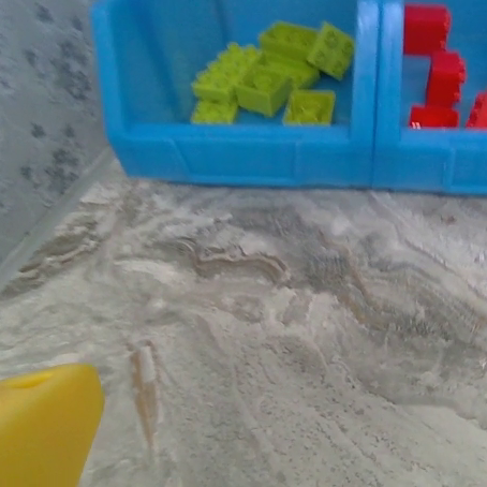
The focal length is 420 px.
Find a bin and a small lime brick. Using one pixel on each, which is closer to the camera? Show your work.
Bin: at (163, 25), depth ≈ 27.6 cm
Small lime brick: at (208, 112), depth ≈ 32.1 cm
Depths: 27.6 < 32.1
Answer: bin
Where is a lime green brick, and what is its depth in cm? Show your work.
Pixel: (330, 55)
Opposite edges: (322, 71), (343, 31)
Size in pixels = sqrt((343 - 322)^2 + (71 - 31)^2) = 45 px
Real size ≈ 3.5 cm
Distance from the camera = focal length * real size / size in pixels = 420 * 3.5 / 45 = 32.7 cm
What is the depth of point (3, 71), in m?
0.292
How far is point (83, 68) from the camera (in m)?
0.358
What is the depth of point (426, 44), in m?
0.364
